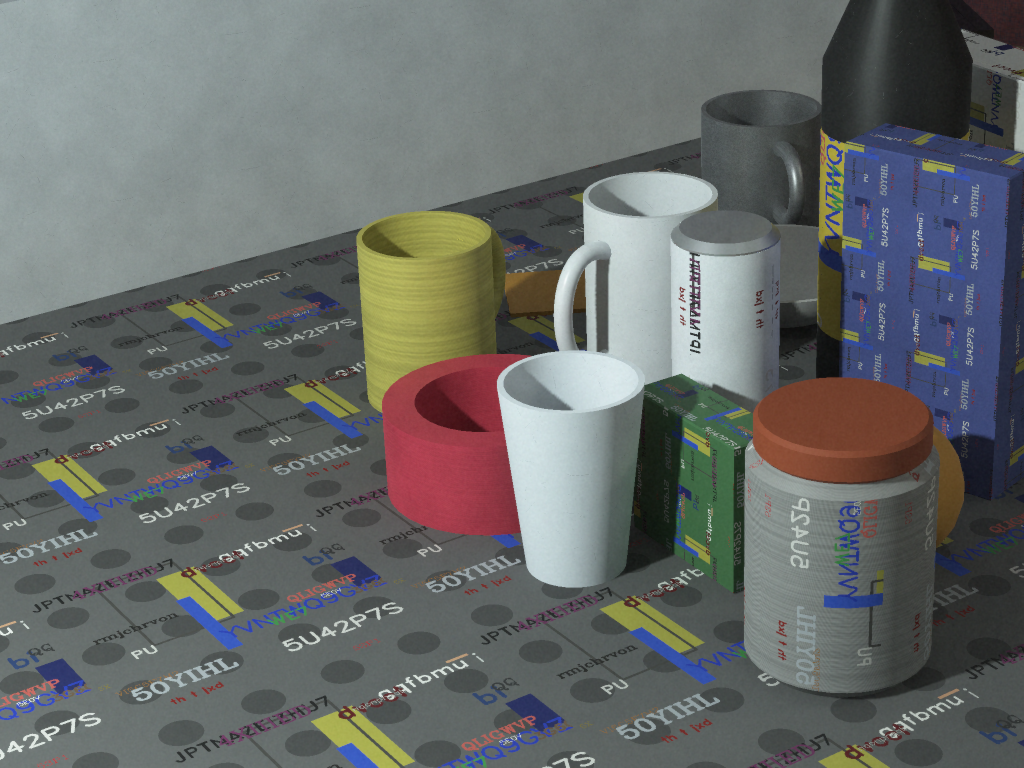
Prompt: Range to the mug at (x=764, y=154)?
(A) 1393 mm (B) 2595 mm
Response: (A) 1393 mm

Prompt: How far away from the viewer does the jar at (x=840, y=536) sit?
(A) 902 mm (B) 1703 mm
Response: (A) 902 mm

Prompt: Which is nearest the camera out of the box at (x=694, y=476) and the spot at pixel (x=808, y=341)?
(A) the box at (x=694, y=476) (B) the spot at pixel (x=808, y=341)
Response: (A) the box at (x=694, y=476)

